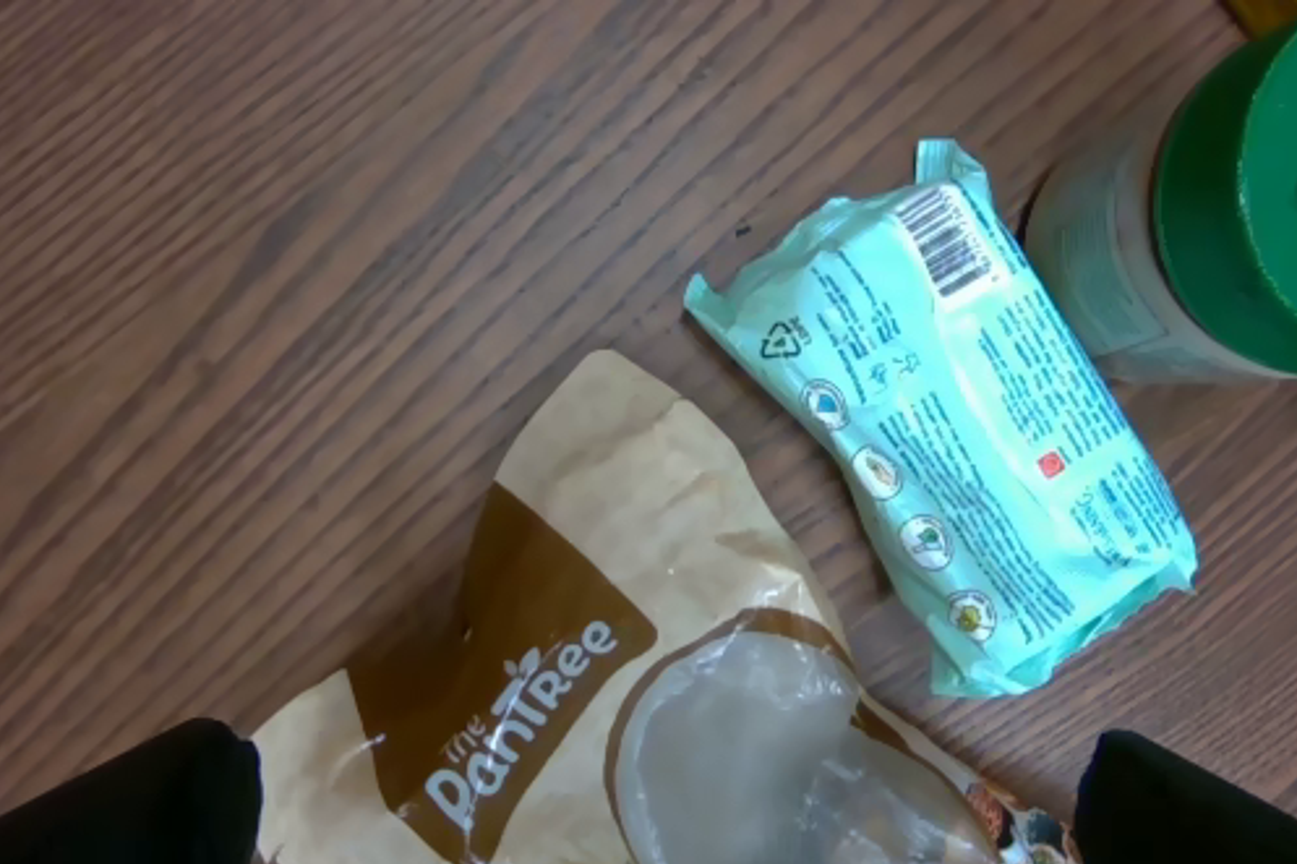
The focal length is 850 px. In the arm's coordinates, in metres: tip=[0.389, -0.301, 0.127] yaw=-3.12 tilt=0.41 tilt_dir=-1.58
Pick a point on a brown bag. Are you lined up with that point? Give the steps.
Brown bag: at (562, 640)
Spot straight below the gripper: (644, 600)
Error right in the image ≈ -0.018 m
Error up in the image ≈ -0.008 m
Image right, in the arm's axes = (cos(yaw), sin(yaw)) = (cos(-3.12), sin(-3.12)) = (-1.000, -0.022)
Image up, in the arm's axes = (-sin(yaw), cos(yaw)) = (0.022, -1.000)
Move = error right × image right + error up × image up = -0.018 × (-1.000, -0.022) + (-0.008) × (0.022, -1.000) = (0.018, 0.008) m
Goal = tip + move = (0.389, -0.301) + (0.018, 0.008) = (0.407, -0.293) m
Distance to move = √(0.018² + 0.008²) = 0.01970 m
Lined up (within 0.02 m)? 0.01970 < 0.02, so yes
